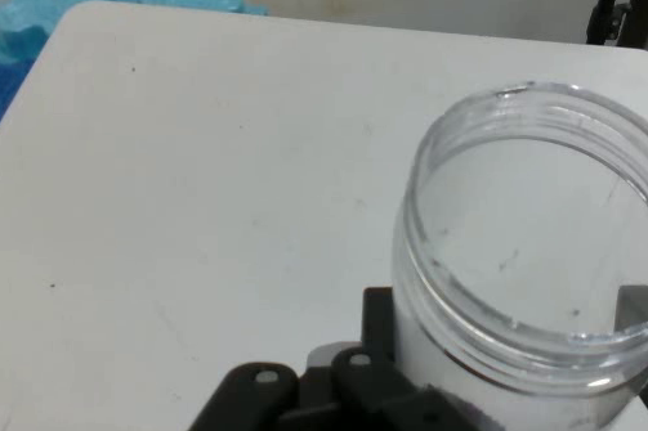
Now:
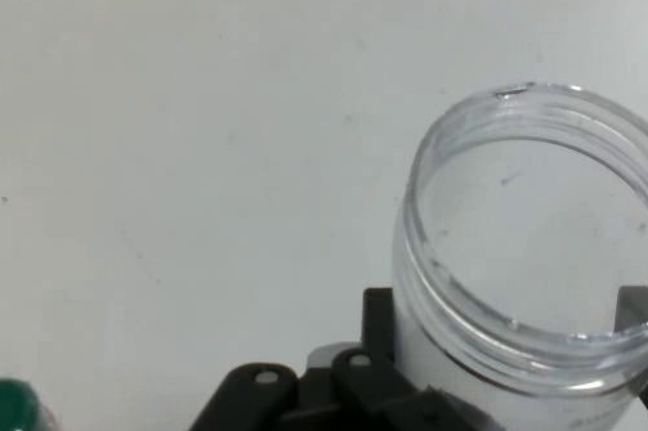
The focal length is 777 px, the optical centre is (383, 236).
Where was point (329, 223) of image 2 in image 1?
[347, 302]
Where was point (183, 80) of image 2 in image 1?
[210, 170]
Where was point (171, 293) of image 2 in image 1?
[209, 372]
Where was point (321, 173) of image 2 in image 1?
[338, 255]
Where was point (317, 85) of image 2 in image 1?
[331, 173]
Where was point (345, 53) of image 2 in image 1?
[356, 142]
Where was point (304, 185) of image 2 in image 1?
[324, 267]
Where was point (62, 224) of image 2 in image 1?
[107, 309]
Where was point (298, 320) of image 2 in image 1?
hidden
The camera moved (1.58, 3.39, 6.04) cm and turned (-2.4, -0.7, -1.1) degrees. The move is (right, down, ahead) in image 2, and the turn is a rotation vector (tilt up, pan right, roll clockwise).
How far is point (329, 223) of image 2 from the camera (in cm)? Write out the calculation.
Match in image 1: (347, 302)
Lens distortion: small
With the camera's turn undone = (347, 302) rotated by (2.4, 0.7, 1.1) degrees = (356, 269)
Shift in y = 269 - 223 = 46 px
Pixels from centre = 269 - 236 = 33 px
Depth = (focal length * move down - pixels from centre * move ahead) / shift = (777 * 3.39 - 33 * 6.04) / 46 = (2634.03 - 199.32) / 46 = 2434.71 / 46 = 52.9 cm
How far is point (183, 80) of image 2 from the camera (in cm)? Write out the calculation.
Match in image 1: (210, 170)
Lens distortion: small
With the camera's turn undone = (210, 170) rotated by (2.4, 0.7, 1.1) degrees = (221, 134)
Shift in y = 134 - 80 = 54 px
Pixels from centre = 134 - 236 = -102 px
Depth = (focal length * move down - pixels from centre * move ahead) / shift = (777 * 3.39 - (-102) * 6.04) / 54 = (2634.03 - (-616.08)) / 54 = 3250.11 / 54 = 60.2 cm
